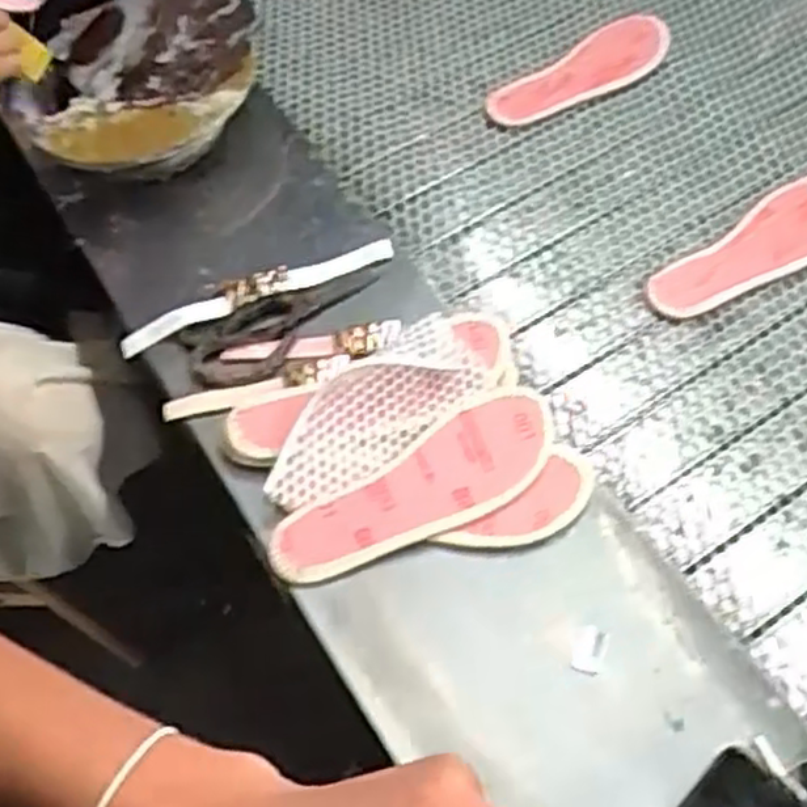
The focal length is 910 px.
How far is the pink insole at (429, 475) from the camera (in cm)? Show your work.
Edges: (279, 578), (548, 409)
True size ≈ 25.1 cm
Apparent size = √((548 − 279)² + (578 − 409)²) = 318 px
Depth = focal length × true size ÷ apparent size = 910 × 25.1 ÷ 318 = 71.8 cm
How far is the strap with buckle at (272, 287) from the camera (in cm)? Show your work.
Edges: (120, 343), (390, 239)
True size ≈ 26.5 cm
Apparent size = √((390 − 120)² + (343 − 239)²) = 289 px
Depth = focal length × true size ÷ apparent size = 910 × 26.5 ÷ 289 = 83.4 cm
